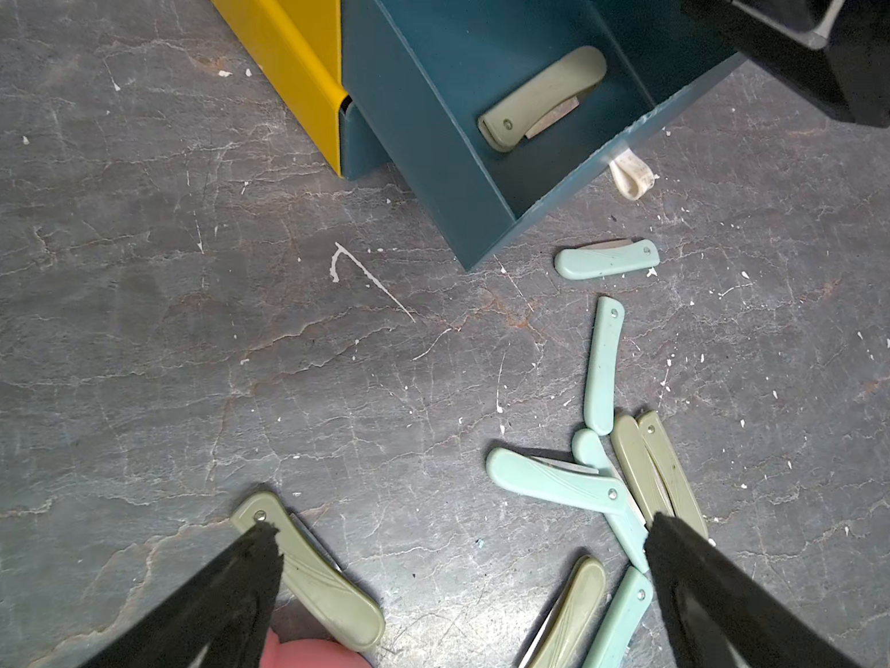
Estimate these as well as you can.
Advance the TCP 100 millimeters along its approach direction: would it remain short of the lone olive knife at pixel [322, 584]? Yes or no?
no
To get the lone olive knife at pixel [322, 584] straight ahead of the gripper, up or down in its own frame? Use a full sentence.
In the end effector's frame, pointing straight at the lone olive knife at pixel [322, 584] requires the gripper to move down.
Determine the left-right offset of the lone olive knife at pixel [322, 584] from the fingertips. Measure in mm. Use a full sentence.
The arm's lateral step to align the jaws with the lone olive knife at pixel [322, 584] is 76 millimeters to the left.
